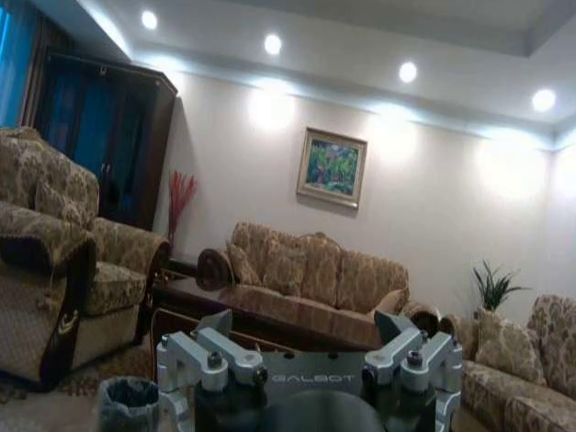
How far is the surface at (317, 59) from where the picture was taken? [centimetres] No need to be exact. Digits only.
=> 351
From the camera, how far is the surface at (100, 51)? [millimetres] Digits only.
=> 4079
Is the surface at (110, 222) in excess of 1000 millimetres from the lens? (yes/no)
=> Yes.
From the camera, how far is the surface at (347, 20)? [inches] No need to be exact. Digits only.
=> 113
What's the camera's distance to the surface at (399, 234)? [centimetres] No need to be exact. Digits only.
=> 360
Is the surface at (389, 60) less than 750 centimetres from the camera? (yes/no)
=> Yes.
